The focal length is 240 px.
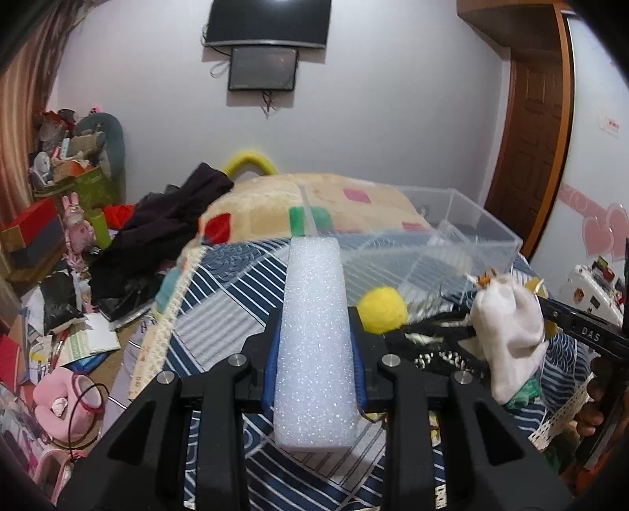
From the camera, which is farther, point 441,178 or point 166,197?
point 441,178

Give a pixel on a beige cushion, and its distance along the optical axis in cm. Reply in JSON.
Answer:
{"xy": [275, 208], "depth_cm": 58.6}

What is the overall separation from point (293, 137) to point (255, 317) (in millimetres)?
1437

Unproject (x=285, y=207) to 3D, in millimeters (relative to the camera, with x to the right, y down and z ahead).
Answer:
(-75, -115, 593)

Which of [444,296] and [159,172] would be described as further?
[159,172]

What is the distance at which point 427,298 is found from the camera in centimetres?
24.4

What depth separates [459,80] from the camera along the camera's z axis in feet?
4.26

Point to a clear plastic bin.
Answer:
[433,252]

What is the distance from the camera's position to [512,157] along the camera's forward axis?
1475 millimetres

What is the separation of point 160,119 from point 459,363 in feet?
5.71

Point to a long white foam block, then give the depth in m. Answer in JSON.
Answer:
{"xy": [315, 338], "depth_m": 0.090}

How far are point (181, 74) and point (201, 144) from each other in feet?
1.70

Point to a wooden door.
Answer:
(539, 138)

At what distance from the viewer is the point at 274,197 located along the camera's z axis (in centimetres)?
61.7

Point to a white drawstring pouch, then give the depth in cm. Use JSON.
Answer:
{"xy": [507, 330], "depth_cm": 11.1}

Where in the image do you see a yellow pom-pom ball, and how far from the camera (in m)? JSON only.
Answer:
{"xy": [381, 311], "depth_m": 0.190}

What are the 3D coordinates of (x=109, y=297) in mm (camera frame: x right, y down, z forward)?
(-528, 112, 445)

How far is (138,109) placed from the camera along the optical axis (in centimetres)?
103.6

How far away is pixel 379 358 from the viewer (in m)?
0.08

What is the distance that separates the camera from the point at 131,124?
1073mm

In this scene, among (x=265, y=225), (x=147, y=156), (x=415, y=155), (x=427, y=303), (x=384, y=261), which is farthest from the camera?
(x=415, y=155)

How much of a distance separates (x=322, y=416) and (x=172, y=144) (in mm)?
1675

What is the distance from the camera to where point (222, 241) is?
54.7cm
